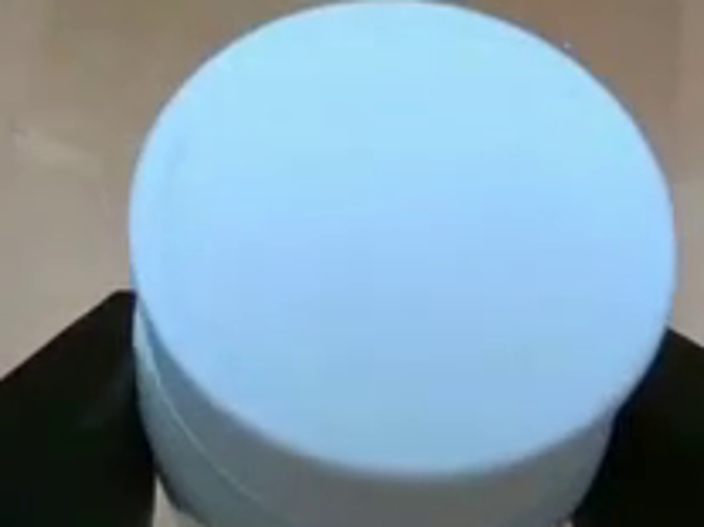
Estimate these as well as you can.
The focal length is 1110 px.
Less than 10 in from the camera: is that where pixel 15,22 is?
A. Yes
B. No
A
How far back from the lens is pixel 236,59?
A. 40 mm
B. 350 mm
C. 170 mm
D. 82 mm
D
